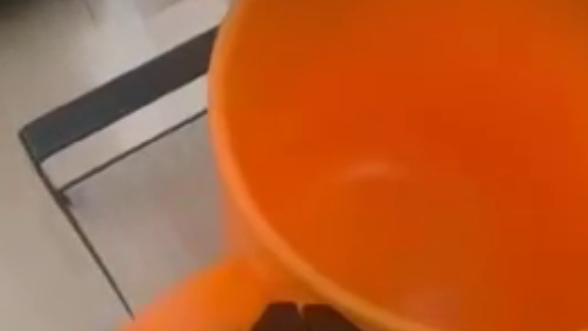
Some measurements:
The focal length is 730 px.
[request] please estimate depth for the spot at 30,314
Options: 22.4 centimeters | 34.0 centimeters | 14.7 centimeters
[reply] 34.0 centimeters
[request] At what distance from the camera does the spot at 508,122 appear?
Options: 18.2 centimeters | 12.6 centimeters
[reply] 18.2 centimeters
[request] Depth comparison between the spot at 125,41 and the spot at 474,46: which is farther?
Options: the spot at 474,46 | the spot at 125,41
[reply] the spot at 125,41
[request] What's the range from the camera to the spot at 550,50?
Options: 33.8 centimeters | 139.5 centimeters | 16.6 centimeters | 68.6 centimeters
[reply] 16.6 centimeters
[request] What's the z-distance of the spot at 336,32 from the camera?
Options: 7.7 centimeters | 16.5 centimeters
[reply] 16.5 centimeters
